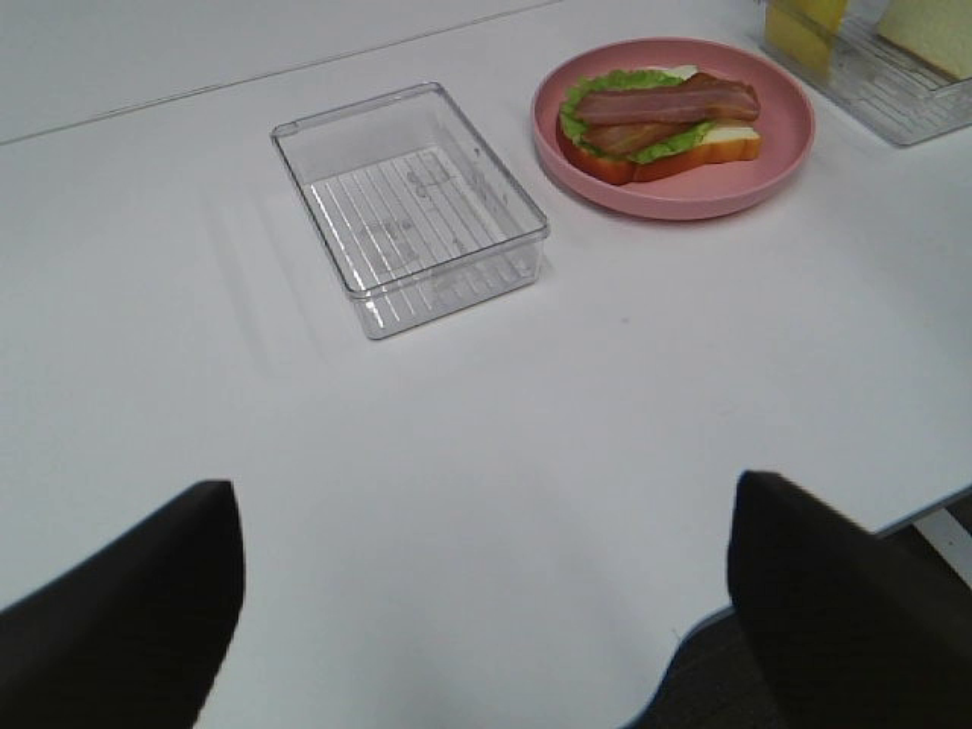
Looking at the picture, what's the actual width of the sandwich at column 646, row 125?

14.6 cm wide.

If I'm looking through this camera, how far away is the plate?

About 54.8 cm.

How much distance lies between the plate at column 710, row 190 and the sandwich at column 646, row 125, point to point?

Best guess: 6.6 cm.

